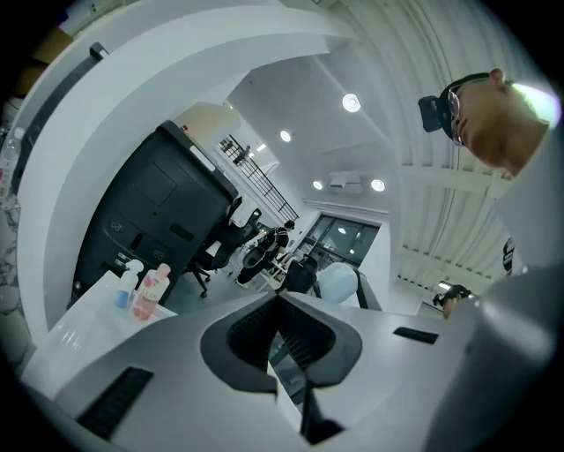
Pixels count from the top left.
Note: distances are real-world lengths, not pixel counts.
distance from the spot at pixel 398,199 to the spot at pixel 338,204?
15.6 ft
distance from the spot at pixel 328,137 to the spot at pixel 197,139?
14.0 ft
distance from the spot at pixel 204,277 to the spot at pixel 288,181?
19.9 ft
